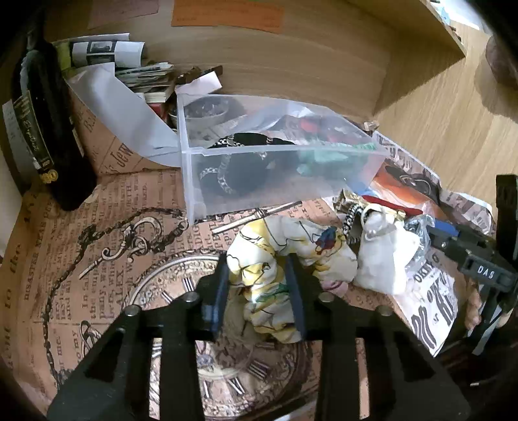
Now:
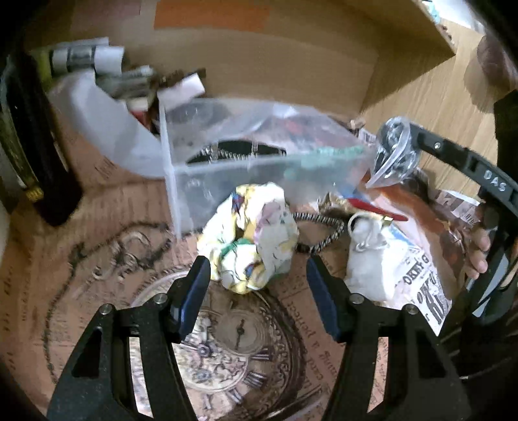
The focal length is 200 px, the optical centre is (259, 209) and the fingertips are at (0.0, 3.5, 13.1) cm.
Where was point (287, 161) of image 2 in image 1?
[300, 154]
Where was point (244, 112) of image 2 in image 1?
[259, 110]
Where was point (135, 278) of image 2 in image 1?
[144, 260]
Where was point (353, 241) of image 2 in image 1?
[364, 230]
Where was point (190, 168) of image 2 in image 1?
[208, 150]
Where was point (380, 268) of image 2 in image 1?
[392, 260]
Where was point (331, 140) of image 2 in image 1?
[344, 139]
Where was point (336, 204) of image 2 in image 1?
[351, 199]
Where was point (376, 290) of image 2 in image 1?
[388, 282]
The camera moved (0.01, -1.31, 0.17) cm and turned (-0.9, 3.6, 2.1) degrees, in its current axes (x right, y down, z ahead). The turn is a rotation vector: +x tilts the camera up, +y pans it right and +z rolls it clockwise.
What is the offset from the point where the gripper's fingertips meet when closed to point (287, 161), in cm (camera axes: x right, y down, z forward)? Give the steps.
Same point in image 1: (300, 154)
Lens distortion: too large to triangulate
Depth by eye ≈ 16.2 cm
Right of the camera = (x - centre x) · depth / focal length = (287 - 259) · 16.2 / 200 = 2.3 cm
Down from the camera = (y - centre y) · depth / focal length = (161 - 209) · 16.2 / 200 = -3.9 cm
From the fingertips = (right, down, depth) - fingertips = (2.3, -3.9, 16.2) - (0.0, 3.5, 13.1) = (2.3, -7.4, 3.1) cm
If I closed now, would that point be between the fingertips? no
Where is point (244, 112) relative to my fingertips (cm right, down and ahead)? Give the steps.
Same point in image 1: (259, 110)
Lens distortion: small
Without the rotation = (259, 110) rotated by (0.9, -3.6, -2.1) degrees = (243, 106)
Parallax in y = 106 - 112 = -6 px, too small to triangulate
Depth by eye ≈ 28.3 cm
Right of the camera ≈ -2.3 cm
Down from the camera ≈ -15.1 cm
From the fingertips = (right, down, depth) - fingertips = (-2.3, -15.1, 28.3) - (0.0, 3.5, 13.1) = (-2.3, -18.6, 15.2) cm
If I closed now, would that point be between the fingertips? no
